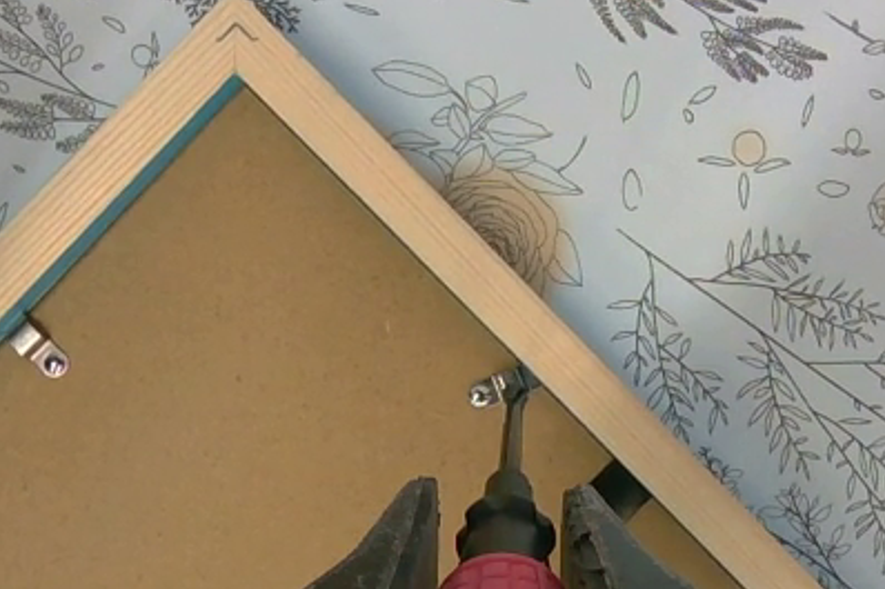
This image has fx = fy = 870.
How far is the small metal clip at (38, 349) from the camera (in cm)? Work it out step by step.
Physical size ≈ 1.6 cm
Edges: (17, 328), (63, 374)
Apparent size = √((63 - 17)² + (374 - 328)²) = 65 px
Depth = focal length · physical size / apparent size = 870 · 1.6 / 65 = 21.4 cm
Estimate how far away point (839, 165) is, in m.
0.236
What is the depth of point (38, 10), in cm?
22.9
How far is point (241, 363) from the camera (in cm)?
23.0
